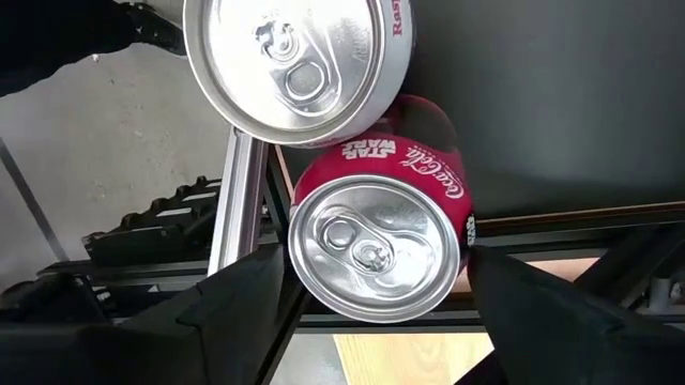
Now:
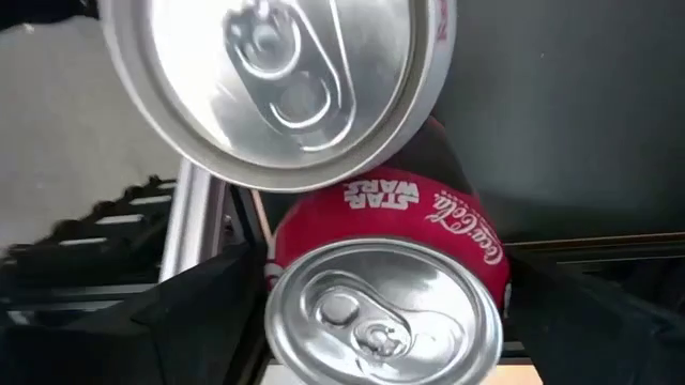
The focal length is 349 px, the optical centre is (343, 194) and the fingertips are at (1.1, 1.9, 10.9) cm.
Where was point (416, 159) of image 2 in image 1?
[407, 129]
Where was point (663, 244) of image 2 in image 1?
[667, 212]
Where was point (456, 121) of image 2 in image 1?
[464, 109]
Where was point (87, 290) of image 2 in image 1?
[152, 267]
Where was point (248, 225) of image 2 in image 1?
[283, 211]
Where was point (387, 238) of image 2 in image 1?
[369, 176]
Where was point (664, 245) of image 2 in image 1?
[668, 213]
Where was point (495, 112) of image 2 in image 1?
[494, 98]
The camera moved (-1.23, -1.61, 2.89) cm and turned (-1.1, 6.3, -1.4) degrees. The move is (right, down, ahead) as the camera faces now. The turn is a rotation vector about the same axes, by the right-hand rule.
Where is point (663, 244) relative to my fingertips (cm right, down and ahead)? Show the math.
In image 1: (667, 212)
Lens distortion: small
With the camera's turn undone = (667, 212) rotated by (1.1, -6.3, 1.4) degrees = (601, 211)
Shift in x = 601 - 663 = -62 px
Pixels from centre = 601 - 343 = 258 px
Depth = (focal length · move right - pixels from centre · move ahead) / shift = (349 · (-1.23) - 258 · 2.89) / (-62) = (-429.27 - 745.62) / (-62) = -1174.89 / (-62) = 18.9 cm
Right of the camera ≈ 17.6 cm
Down from the camera ≈ 2.7 cm
From the fingertips = (right, down, depth) - fingertips = (17.6, 2.7, 18.9) - (1.1, 1.9, 10.9) = (16.5, 0.8, 8.0) cm
Between the fingers? no
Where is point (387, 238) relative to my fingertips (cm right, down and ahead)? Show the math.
In image 1: (369, 176)
Lens distortion: small
With the camera's turn undone = (369, 176) rotated by (1.1, -6.3, 1.4) degrees = (331, 169)
Shift in y = 169 - 238 = -69 px
Pixels from centre = 169 - 194 = -25 px
Depth = (focal length · move down - pixels from centre · move ahead) / shift = (349 · (-1.61) - (-25) · 2.89) / (-69) = (-561.89 - (-72.25)) / (-69) = -489.64 / (-69) = 7.1 cm
Right of the camera = (x - centre x) · depth / focal length = (387 - 343) · 7.1 / 349 = 0.9 cm
Down from the camera = (y - centre y) · depth / focal length = (238 - 194) · 7.1 / 349 = 0.9 cm
From the fingertips = (right, down, depth) - fingertips = (0.9, 0.9, 7.1) - (1.1, 1.9, 10.9) = (-0.2, -1.0, -3.8) cm
Between the fingers? no
